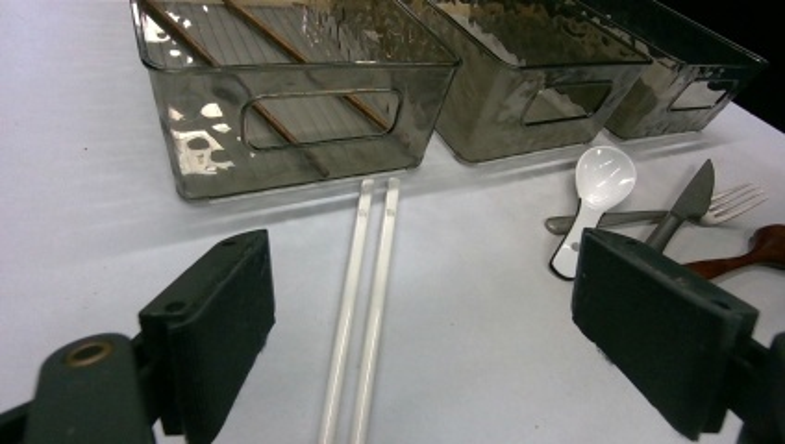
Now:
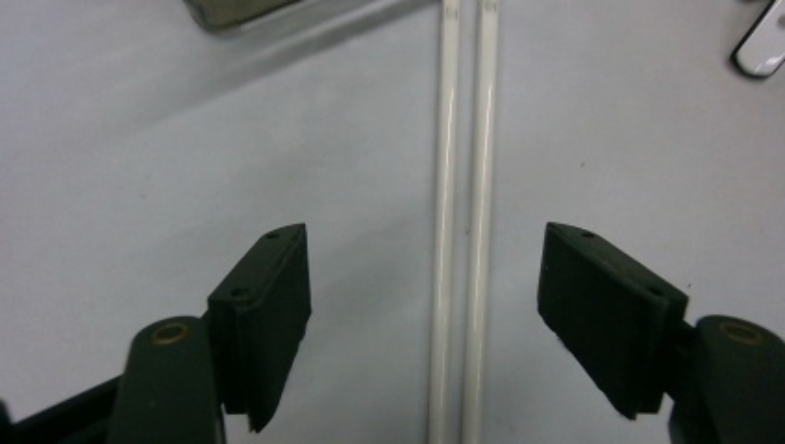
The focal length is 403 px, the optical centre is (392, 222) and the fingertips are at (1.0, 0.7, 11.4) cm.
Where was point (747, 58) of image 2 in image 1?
[559, 266]
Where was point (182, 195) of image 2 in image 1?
[120, 311]
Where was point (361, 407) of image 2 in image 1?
out of view
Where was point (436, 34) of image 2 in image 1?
[351, 225]
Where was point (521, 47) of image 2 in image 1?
[410, 241]
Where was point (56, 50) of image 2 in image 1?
[57, 195]
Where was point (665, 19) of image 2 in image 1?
[507, 237]
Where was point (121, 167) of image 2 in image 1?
[73, 282]
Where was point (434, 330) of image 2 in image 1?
out of view
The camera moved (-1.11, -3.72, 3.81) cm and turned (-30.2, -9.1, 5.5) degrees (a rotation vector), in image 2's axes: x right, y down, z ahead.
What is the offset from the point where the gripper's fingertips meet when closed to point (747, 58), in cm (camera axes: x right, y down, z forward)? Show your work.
In image 1: (559, 266)
Lens distortion: small
Corrected for the turn = (559, 266) rotated by (30.2, 9.1, -5.5) degrees = (657, 12)
Disparity in x = 657 - 747 = -90 px
Pixels from centre = 657 - 392 = 265 px
Depth = (focal length · move right - pixels from centre · move ahead) / disparity = (403 · (-1.11) - 265 · 3.81) / (-90) = (-447.33 - 1009.65) / (-90) = -1456.98 / (-90) = 16.2 cm
Right of the camera ≈ 14.4 cm
Down from the camera ≈ -6.7 cm
Offset = (right, down, depth) - fingertips = (14.4, -6.7, 16.2) - (1.0, 0.7, 11.4) = (13.4, -7.4, 4.8) cm
Would closing now pinch that exact spot? no
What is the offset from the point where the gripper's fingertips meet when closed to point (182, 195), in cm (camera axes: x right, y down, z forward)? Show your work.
In image 1: (120, 311)
Lens distortion: small
Corrected for the turn = (120, 311) rotated by (30.2, 9.1, -5.5) degrees = (202, 116)
Disparity in y = 116 - 195 = -79 px
Pixels from centre = 116 - 222 = -106 px
Depth = (focal length · move down - pixels from centre · move ahead) / disparity = (403 · (-3.72) - (-106) · 3.81) / (-79) = (-1499.16 - (-403.86)) / (-79) = -1095.3 / (-79) = 13.9 cm
Right of the camera = (x - centre x) · depth / focal length = (182 - 392) · 13.9 / 403 = -7.2 cm
Down from the camera = (y - centre y) · depth / focal length = (195 - 222) · 13.9 / 403 = -0.9 cm
Offset = (right, down, depth) - fingertips = (-7.2, -0.9, 13.9) - (1.0, 0.7, 11.4) = (-8.2, -1.6, 2.5) cm
Would closing now pinch that exact spot? no
